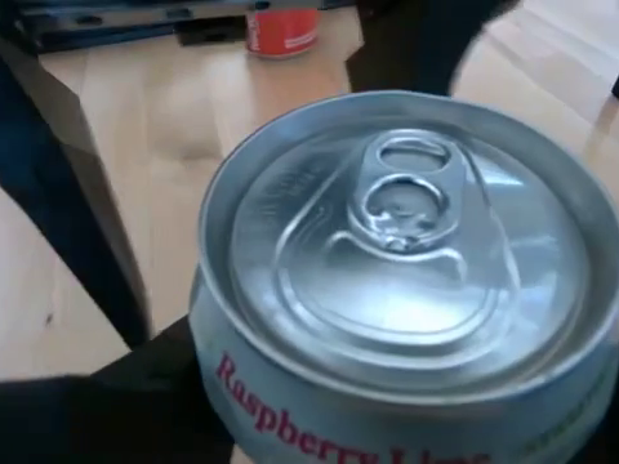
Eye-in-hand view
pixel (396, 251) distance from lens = 6.4 cm
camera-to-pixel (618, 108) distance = 27.4 cm
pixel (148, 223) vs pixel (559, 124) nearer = pixel (148, 223)
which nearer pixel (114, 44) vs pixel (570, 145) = pixel (570, 145)
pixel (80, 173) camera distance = 9.2 cm
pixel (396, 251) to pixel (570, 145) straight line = 24.6 cm
